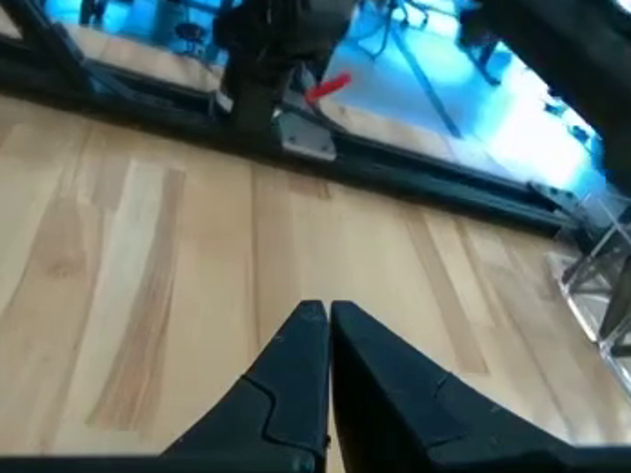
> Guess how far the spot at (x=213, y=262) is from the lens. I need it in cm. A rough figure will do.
approximately 39cm
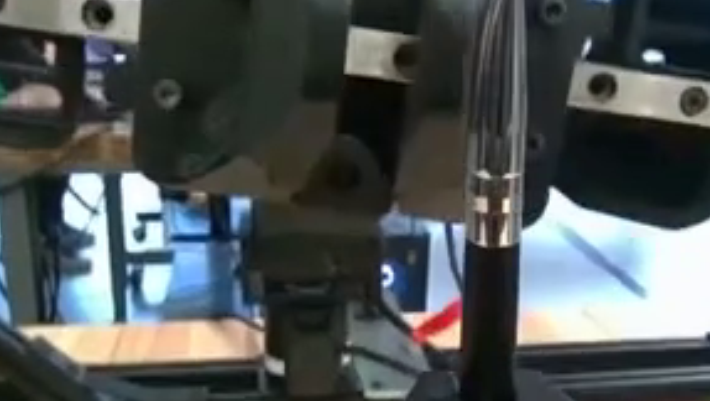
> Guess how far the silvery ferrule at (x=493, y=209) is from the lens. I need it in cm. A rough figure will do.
approximately 10cm
